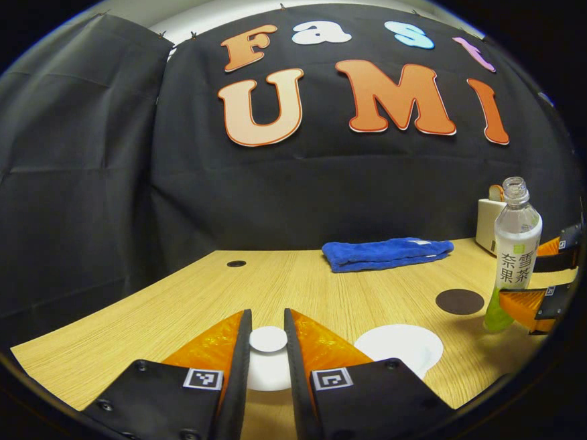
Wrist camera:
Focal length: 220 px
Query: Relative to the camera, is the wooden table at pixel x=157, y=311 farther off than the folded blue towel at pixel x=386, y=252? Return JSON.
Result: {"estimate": false}
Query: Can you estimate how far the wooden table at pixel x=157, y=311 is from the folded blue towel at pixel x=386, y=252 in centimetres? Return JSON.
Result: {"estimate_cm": 53.8}
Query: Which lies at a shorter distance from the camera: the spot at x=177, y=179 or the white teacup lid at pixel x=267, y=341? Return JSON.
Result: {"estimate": "white teacup lid at pixel x=267, y=341"}
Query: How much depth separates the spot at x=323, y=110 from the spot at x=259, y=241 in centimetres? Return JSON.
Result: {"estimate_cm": 11.9}
